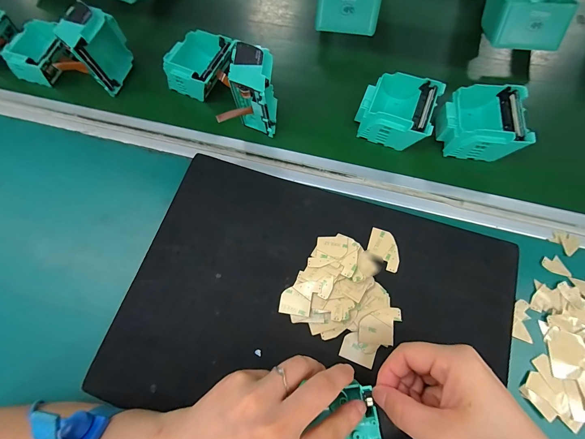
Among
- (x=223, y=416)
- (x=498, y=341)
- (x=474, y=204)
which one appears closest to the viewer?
(x=223, y=416)

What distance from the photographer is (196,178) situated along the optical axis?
31.1 cm

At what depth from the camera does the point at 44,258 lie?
3.058ft

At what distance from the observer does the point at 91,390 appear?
0.25 metres

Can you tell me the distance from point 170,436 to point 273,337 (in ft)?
0.35

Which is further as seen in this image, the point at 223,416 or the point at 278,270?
the point at 278,270

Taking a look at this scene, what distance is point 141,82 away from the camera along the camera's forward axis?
1.293 ft

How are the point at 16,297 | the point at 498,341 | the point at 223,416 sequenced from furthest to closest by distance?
the point at 16,297 > the point at 498,341 > the point at 223,416

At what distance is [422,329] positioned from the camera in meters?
0.25

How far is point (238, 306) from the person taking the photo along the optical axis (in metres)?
0.27

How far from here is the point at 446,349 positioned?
0.615 feet

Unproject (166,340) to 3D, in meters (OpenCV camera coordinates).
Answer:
(-0.116, 0.111, 0.263)

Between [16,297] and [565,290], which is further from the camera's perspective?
[16,297]

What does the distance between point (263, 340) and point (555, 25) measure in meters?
0.47

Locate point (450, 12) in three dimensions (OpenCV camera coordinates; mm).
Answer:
(218, -286, 394)

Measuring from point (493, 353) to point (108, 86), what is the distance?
1.690 feet

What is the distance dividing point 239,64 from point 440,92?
8.57 inches

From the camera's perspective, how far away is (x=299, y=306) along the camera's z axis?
0.858ft

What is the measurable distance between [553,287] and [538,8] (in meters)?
0.31

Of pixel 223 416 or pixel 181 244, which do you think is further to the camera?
pixel 181 244

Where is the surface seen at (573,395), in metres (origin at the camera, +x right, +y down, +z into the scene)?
(0.237, 0.149, 0.241)

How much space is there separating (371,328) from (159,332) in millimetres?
195

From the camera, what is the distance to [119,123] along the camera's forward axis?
0.36 meters
